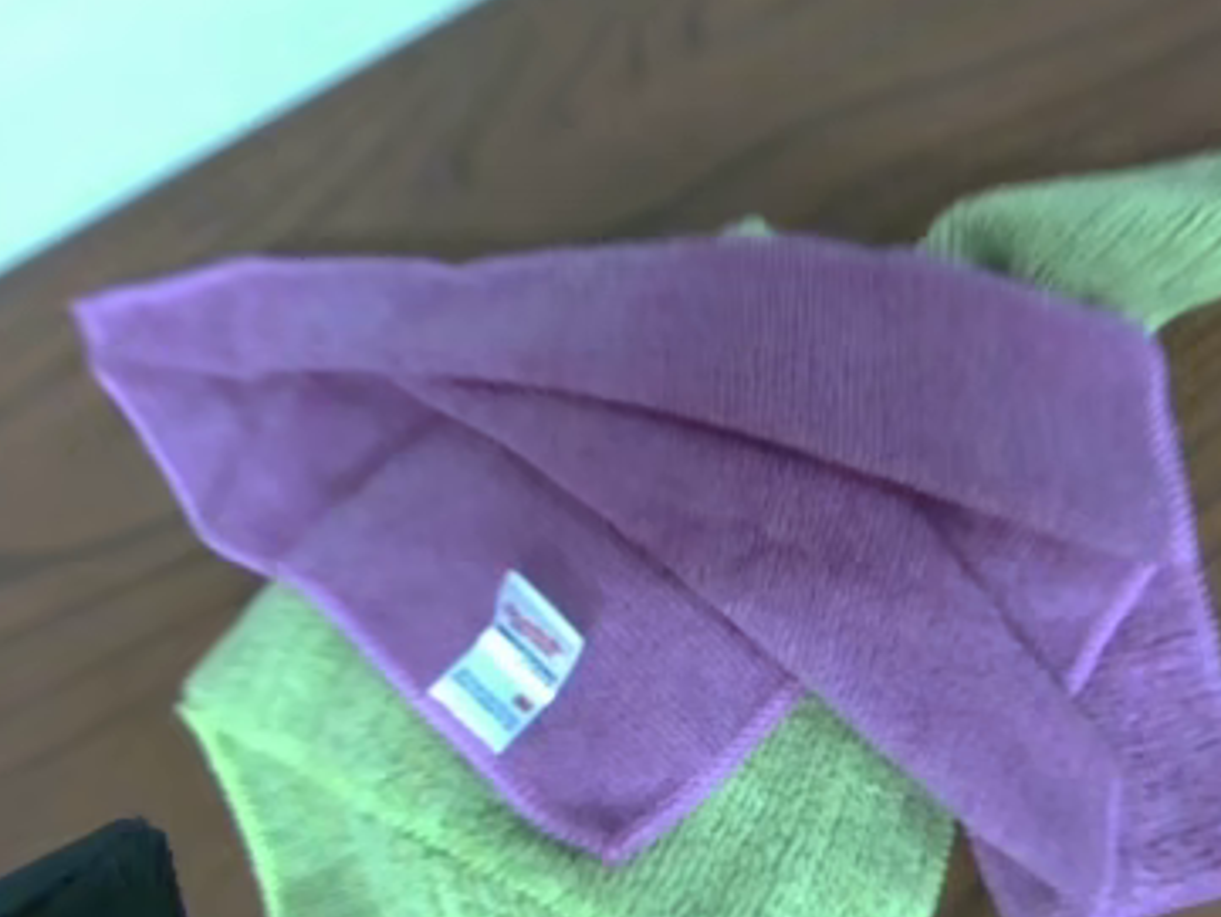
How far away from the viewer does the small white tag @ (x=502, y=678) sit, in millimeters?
227
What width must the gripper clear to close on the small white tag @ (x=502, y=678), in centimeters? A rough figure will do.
2
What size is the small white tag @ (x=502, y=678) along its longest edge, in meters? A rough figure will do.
0.03
